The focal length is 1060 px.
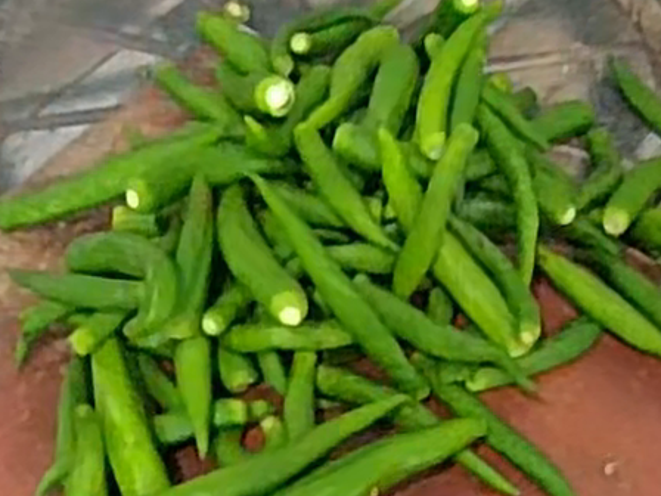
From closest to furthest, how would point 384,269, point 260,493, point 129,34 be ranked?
point 260,493
point 384,269
point 129,34

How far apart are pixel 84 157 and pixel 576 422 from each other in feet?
1.120

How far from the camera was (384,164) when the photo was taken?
0.528 meters

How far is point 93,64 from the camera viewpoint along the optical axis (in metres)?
0.737

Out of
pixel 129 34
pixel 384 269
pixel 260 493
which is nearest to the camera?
pixel 260 493

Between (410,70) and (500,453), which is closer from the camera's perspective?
(500,453)

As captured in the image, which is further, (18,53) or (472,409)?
(18,53)

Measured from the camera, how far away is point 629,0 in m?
0.727

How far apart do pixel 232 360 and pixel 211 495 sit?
8.9cm

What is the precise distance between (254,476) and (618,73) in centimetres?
36.8

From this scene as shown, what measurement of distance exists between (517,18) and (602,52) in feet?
0.213

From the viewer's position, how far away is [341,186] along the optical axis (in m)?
0.538

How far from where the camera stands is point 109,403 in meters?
0.506

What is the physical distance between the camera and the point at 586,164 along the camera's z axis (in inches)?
24.95

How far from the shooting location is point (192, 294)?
52.1cm

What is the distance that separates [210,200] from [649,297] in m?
0.233

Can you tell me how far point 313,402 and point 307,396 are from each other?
1.1 cm

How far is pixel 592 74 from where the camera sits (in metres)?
0.680

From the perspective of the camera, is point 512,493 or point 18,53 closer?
point 512,493

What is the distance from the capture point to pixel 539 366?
0.528 metres

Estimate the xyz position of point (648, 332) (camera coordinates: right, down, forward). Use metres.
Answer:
(0.157, 0.042, 0.515)

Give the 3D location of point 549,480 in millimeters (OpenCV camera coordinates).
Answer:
(103, 109, 485)

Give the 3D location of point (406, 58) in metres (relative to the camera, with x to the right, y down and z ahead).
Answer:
(0.042, -0.103, 0.588)
